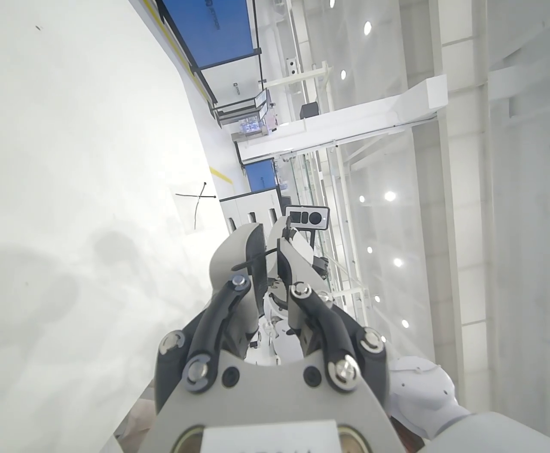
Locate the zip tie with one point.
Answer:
[256,258]

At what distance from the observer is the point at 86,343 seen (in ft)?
0.50

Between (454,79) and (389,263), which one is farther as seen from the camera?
(389,263)

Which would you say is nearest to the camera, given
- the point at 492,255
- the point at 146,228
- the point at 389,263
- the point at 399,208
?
the point at 146,228

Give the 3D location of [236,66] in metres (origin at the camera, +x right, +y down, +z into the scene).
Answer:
(-0.482, -2.311, 2.562)

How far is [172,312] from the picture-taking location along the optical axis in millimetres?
267

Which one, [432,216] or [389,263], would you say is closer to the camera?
[432,216]

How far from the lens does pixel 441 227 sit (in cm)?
299.9

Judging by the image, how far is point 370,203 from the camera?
4.22 metres

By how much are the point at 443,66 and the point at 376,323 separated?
198.93 inches

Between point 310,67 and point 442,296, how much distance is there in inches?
221.47

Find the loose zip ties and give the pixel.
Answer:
(199, 198)

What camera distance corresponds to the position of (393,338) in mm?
4388

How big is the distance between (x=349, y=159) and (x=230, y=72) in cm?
314.7

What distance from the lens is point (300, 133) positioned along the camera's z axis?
134.29 inches

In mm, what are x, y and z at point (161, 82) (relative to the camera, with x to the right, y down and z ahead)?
(-229, -322, 392)

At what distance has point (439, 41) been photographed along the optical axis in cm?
230.0

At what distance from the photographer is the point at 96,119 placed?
0.21 meters

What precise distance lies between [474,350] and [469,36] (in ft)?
14.52
